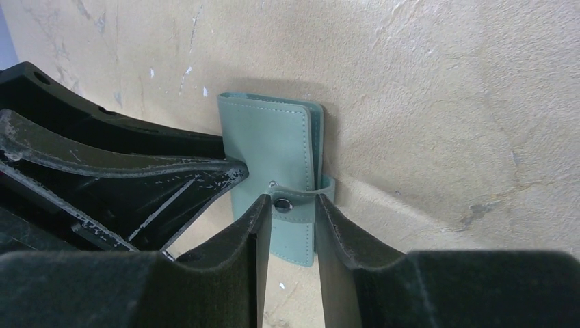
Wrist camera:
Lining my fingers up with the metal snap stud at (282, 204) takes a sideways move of 5 mm to the left.
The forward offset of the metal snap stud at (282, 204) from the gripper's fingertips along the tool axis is 5 mm.
